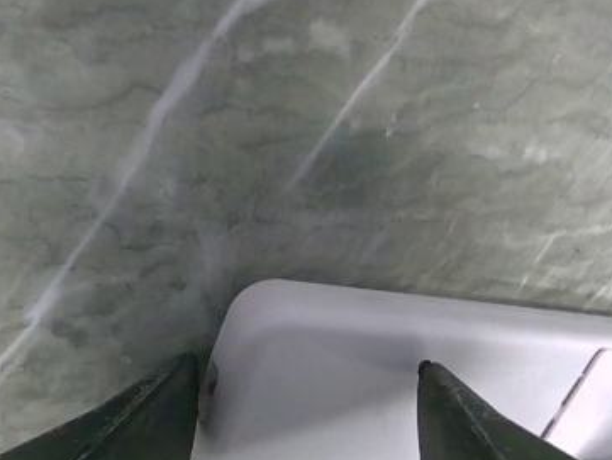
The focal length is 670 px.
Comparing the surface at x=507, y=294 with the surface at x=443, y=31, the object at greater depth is the surface at x=507, y=294.
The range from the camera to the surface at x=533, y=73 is 14.5cm.
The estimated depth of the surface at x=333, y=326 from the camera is 13.8cm.
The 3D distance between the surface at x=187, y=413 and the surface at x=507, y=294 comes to 9.2cm.
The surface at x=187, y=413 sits 13.4cm from the camera.
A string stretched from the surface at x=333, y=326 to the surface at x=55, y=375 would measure 6.1cm.
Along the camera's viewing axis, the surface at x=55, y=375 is 14.3cm out.
